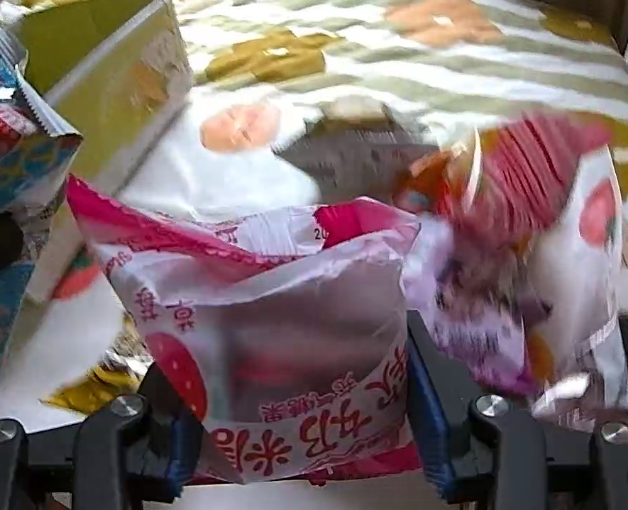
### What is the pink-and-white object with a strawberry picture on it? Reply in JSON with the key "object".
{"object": "snack or candy bag"}

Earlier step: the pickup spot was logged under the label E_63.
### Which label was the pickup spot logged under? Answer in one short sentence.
The pickup spot was logged under E_63.

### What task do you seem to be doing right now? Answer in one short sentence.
I seem to be picking up a packaged snack with my gripper.

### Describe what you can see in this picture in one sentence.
Black gripper jaws are around a pink-and-white package, with other colorful wrapped packages and a yellowish box-like object on a patterned cloth.

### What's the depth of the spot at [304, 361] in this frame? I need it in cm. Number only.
8.7

